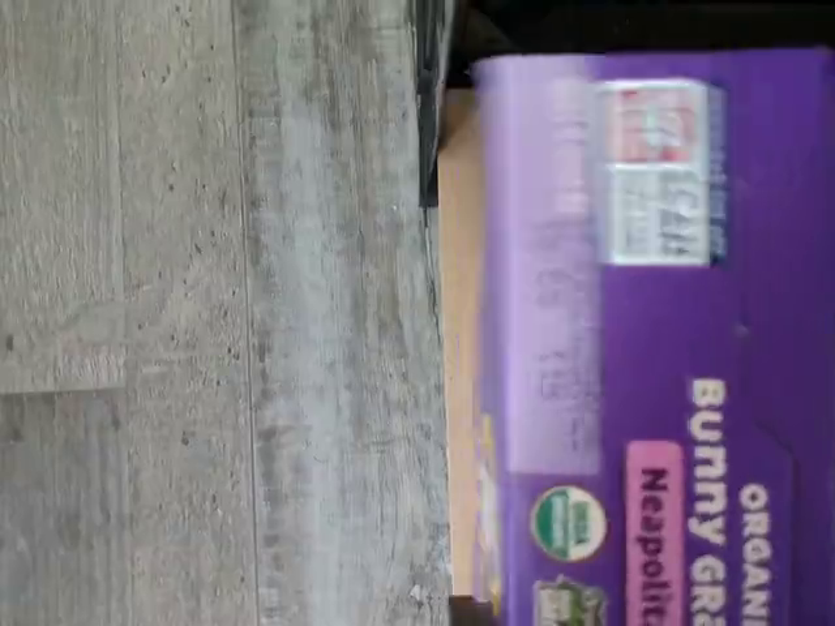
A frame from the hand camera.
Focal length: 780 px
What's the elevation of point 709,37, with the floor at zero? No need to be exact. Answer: Approx. 13 cm
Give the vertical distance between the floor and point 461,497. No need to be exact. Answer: Approx. 7 cm
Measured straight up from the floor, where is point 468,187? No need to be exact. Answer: Approx. 8 cm
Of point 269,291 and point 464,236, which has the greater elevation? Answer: Point 464,236
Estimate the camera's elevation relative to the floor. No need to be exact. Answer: Approx. 38 cm
